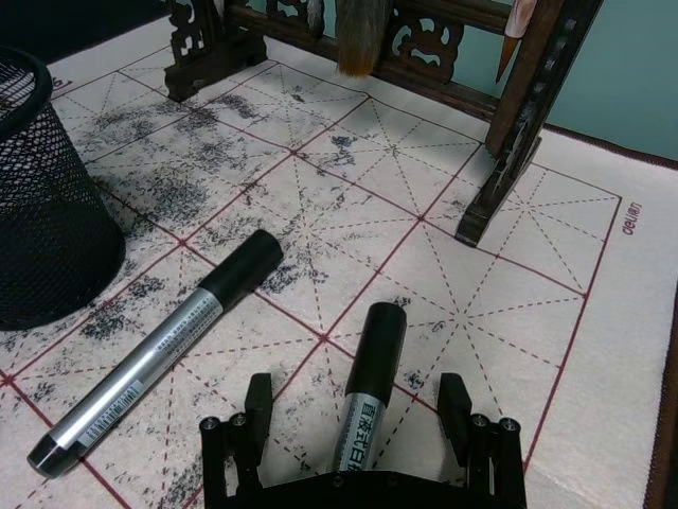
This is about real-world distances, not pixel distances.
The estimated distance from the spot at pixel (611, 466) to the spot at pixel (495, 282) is 9cm.
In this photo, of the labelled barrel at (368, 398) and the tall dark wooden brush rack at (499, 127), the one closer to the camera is the labelled barrel.
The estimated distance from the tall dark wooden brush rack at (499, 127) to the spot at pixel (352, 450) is 18cm.
